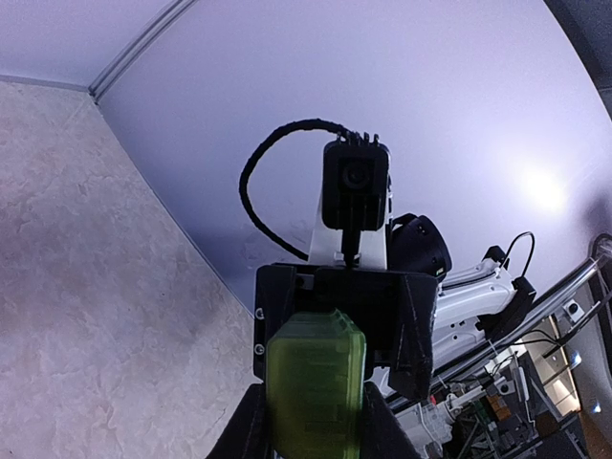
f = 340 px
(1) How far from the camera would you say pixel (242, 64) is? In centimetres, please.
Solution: around 60.8 centimetres
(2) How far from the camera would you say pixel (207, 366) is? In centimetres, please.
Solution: around 43.8 centimetres
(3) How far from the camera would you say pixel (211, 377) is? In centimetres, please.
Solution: around 43.0 centimetres
